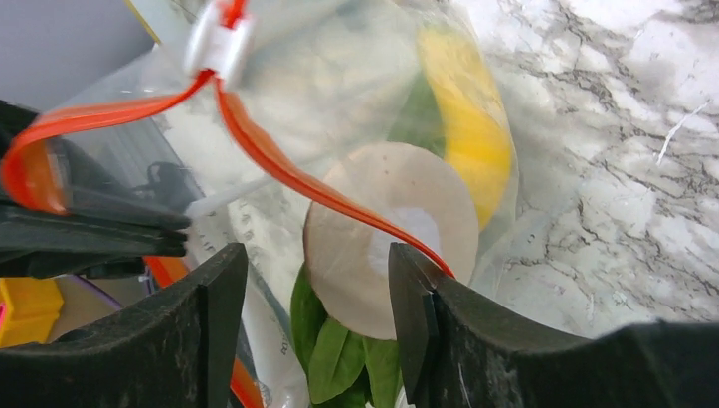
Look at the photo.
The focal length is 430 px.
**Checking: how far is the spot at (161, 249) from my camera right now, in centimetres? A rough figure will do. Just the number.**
12

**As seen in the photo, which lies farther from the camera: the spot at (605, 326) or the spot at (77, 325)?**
spot at (77, 325)

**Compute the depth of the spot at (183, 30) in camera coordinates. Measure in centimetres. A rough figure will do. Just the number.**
43

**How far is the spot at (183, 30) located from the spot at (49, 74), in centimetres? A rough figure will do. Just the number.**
26

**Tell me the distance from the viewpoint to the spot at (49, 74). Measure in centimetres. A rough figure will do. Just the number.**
54

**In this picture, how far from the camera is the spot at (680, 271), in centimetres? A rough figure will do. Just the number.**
25

